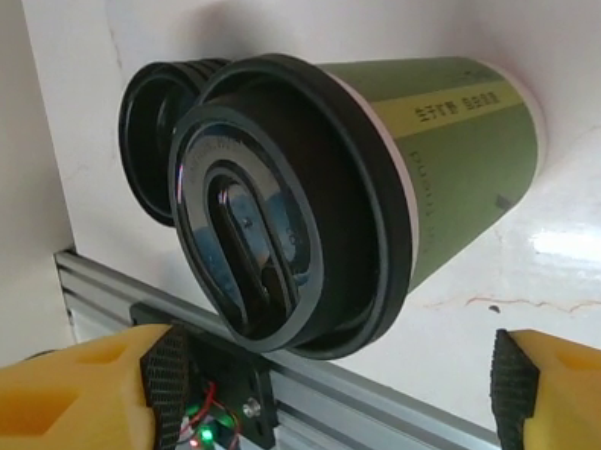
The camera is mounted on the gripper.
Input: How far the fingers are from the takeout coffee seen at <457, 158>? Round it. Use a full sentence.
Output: Distance from the claw tips to the takeout coffee seen at <457, 158> is estimated at 0.09 meters.
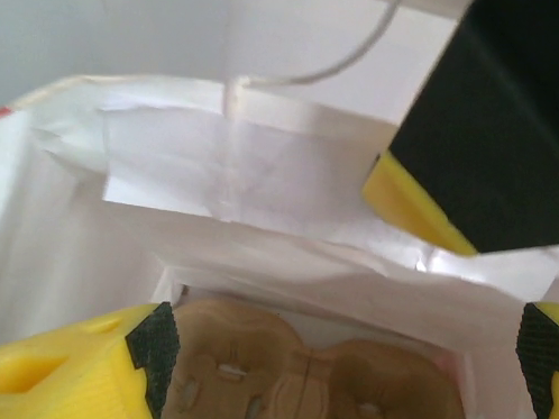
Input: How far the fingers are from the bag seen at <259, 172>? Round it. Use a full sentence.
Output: Distance from the claw tips to the bag seen at <259, 172> is estimated at 0.07 meters.
